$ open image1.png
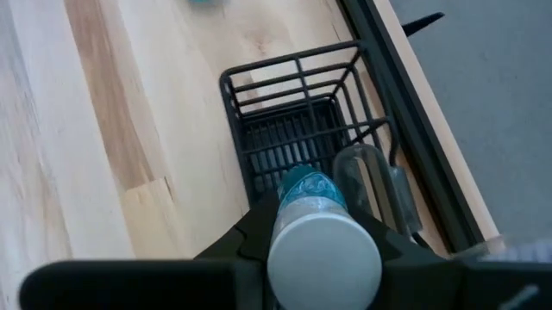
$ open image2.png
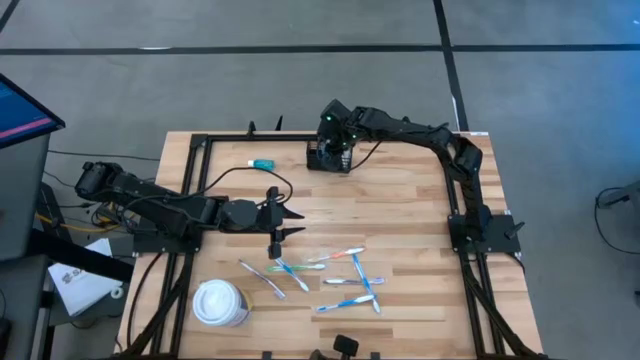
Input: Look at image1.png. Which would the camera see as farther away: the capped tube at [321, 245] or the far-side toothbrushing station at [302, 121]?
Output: the far-side toothbrushing station
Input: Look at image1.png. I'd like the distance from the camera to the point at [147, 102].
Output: 203 millimeters
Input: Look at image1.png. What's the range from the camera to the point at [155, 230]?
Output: 194 millimeters
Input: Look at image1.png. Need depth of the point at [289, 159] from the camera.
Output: 188 millimeters
